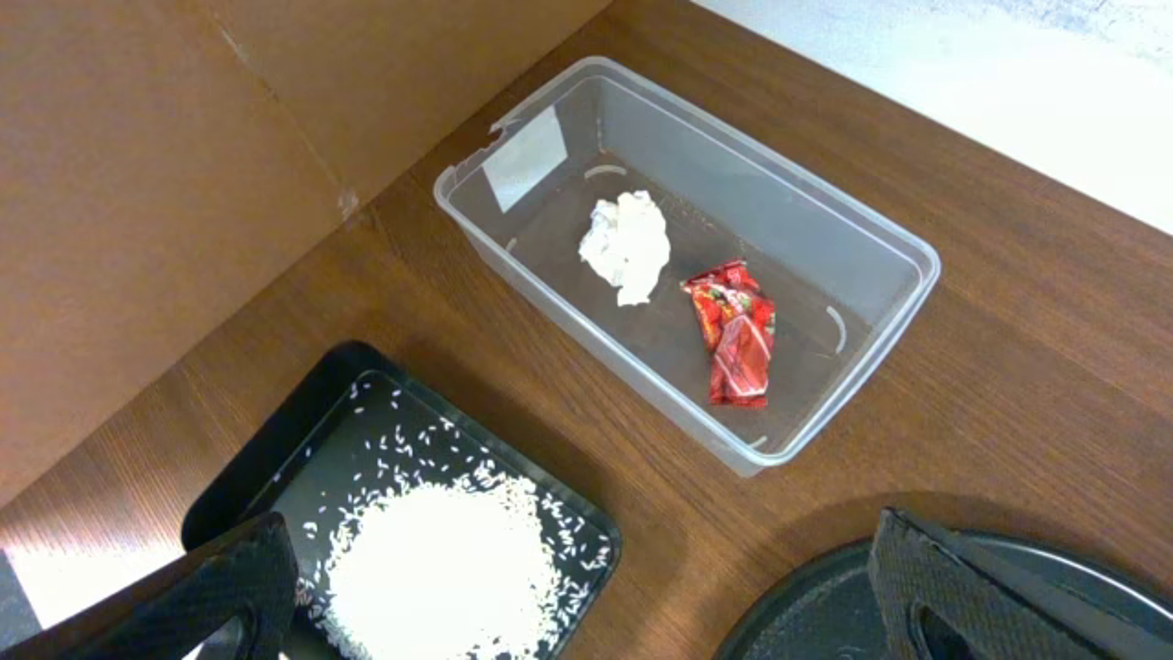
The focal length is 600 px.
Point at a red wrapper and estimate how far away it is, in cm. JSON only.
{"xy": [735, 310], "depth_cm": 43.9}
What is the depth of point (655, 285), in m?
0.491
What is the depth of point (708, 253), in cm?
50.4
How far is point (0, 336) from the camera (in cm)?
39.8
